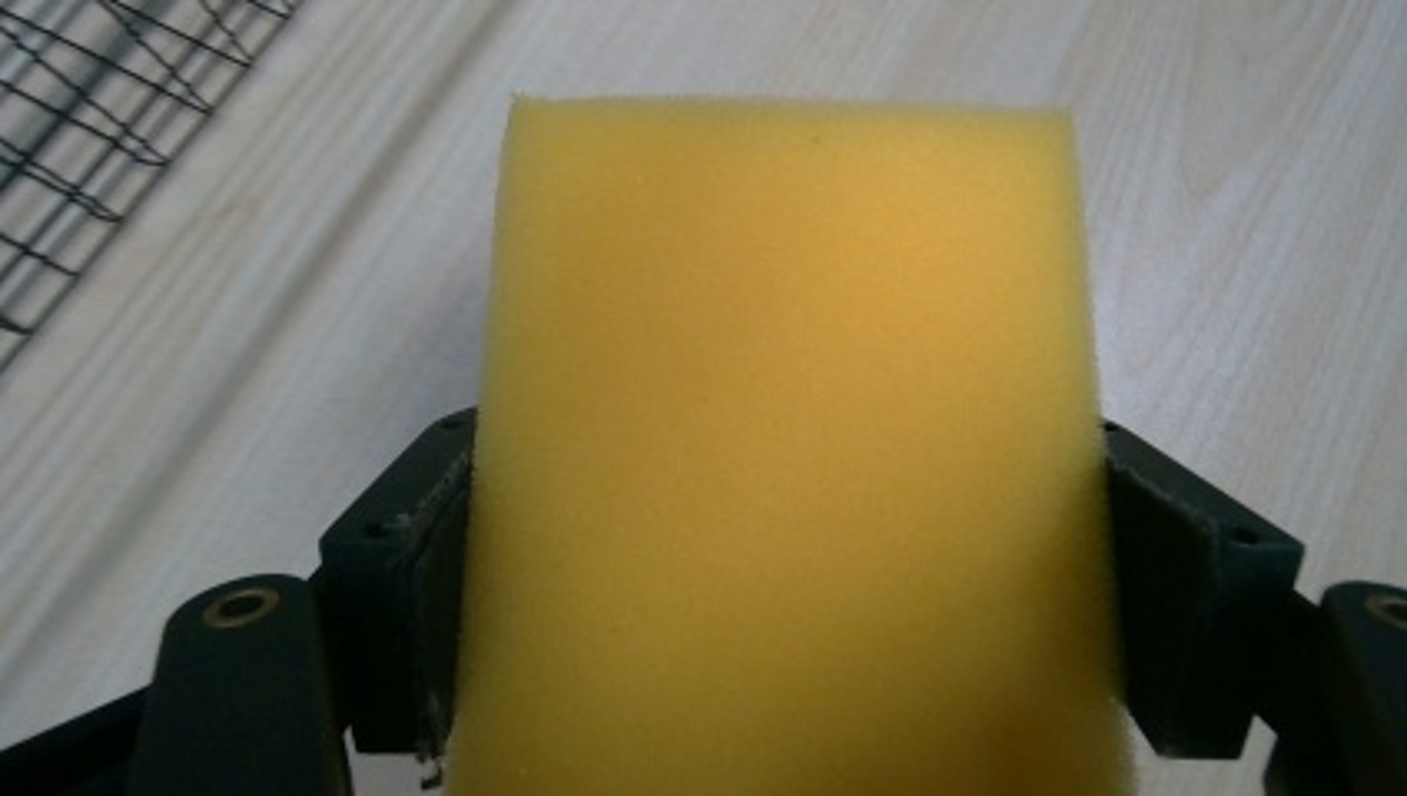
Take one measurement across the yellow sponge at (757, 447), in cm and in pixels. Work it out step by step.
Real size ≈ 6.6 cm
Endpoints: (479, 447), (1096, 447)
Apparent size = 1096 - 479 = 617 px
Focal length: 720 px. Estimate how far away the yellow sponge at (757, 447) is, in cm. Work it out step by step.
Depth = focal length · real size / apparent size = 720 · 6.6 / 617 = 7.7 cm
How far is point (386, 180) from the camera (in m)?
0.144
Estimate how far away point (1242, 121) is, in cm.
15.7
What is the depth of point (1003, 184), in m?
0.078
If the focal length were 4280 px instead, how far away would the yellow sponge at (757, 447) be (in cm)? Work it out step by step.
Depth = focal length · real size / apparent size = 4280 · 6.6 / 617 = 45.8 cm
